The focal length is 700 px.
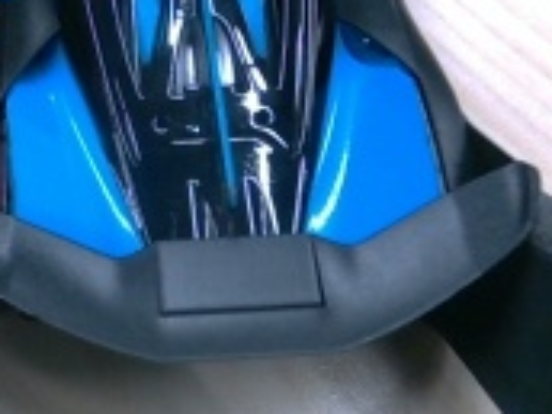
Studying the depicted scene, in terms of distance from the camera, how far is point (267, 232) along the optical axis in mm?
74

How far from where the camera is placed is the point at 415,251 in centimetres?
7.2

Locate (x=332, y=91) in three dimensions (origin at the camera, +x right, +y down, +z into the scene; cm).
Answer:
(0.6, -1.3, 8.2)

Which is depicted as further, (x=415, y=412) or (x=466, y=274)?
(x=415, y=412)

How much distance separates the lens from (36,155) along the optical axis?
0.073 meters

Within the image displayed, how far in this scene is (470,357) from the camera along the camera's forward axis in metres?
0.094

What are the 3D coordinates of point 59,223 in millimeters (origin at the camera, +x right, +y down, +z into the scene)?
(-23, 2, 70)

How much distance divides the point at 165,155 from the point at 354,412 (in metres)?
0.050

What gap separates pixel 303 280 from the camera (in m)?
0.067

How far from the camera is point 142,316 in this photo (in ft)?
0.207

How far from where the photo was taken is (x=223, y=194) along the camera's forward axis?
7.4 cm

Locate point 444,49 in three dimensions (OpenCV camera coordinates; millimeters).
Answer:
(31, -29, 136)

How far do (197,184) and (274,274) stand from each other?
0.045 ft

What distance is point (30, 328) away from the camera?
0.100m

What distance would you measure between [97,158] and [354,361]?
0.169ft

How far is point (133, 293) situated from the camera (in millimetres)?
64

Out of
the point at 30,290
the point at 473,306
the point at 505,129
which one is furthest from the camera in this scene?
the point at 505,129

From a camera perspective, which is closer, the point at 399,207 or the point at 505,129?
the point at 399,207

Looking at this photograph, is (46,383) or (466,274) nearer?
(466,274)

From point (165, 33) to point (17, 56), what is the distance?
0.018 meters

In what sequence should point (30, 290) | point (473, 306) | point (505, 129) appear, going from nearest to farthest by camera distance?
1. point (30, 290)
2. point (473, 306)
3. point (505, 129)

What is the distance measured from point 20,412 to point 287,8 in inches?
2.57

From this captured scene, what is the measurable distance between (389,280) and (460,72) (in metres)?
0.075
